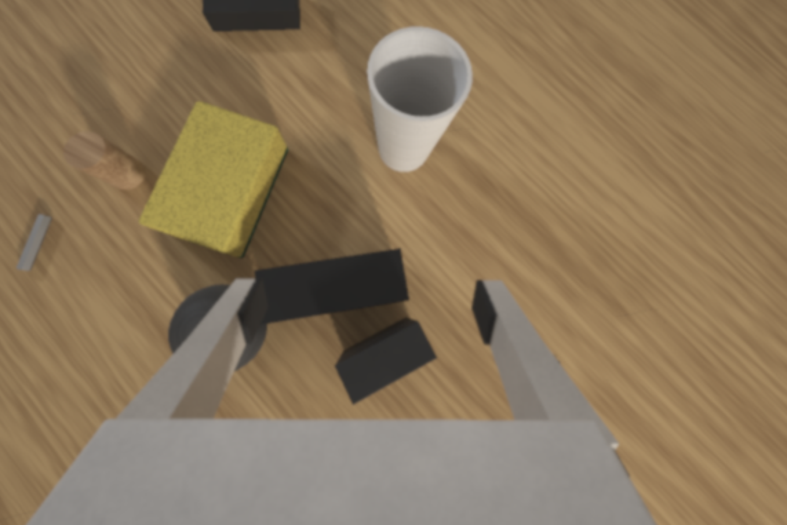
* **TCP lateral offset to point <356, 241>:** left: 0.02 m
* **the block at <334, 285> forward separation from the fingertips along the tool axis:** 0.10 m
* **Euclidean distance to the cylinder from fingertips:** 0.27 m
* **the box at <383, 358> forward distance from tips along the tool axis:** 0.05 m
* **the block at <334, 285> offset left or right of the jaws:** left: 0.03 m
* **tool tip to the driver bit:** 0.33 m
